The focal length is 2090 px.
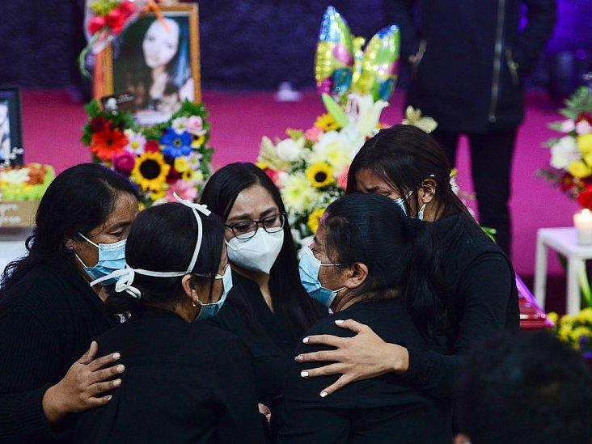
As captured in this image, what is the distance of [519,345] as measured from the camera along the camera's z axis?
104 inches

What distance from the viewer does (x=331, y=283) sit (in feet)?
12.6

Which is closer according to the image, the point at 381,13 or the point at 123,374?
the point at 123,374

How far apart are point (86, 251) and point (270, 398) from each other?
25.7 inches

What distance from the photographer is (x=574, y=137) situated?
8.39 metres

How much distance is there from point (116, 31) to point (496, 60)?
2.01 meters

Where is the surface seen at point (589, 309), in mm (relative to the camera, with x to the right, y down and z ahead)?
(965, 287, 6863)

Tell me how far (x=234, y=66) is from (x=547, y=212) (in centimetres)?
560

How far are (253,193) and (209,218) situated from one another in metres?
1.37

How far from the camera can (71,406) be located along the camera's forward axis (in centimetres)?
382

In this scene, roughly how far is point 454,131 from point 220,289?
4952 millimetres

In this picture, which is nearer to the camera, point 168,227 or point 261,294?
point 168,227

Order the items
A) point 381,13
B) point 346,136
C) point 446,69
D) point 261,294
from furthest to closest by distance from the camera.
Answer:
point 381,13 → point 446,69 → point 346,136 → point 261,294

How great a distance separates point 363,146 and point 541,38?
4.16 meters

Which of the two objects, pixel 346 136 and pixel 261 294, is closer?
pixel 261 294

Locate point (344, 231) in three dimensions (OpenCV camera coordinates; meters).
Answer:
(0.09, 0.02, 3.80)

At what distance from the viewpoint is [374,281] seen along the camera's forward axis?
3.78 meters

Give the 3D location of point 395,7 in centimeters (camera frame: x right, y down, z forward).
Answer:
(42, -91, 886)

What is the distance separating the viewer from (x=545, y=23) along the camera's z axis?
29.2 feet

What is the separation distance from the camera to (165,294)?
366 cm

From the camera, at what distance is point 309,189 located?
6.05 metres

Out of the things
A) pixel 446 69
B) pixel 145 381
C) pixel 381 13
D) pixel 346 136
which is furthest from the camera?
pixel 381 13

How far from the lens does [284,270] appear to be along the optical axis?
17.5 ft
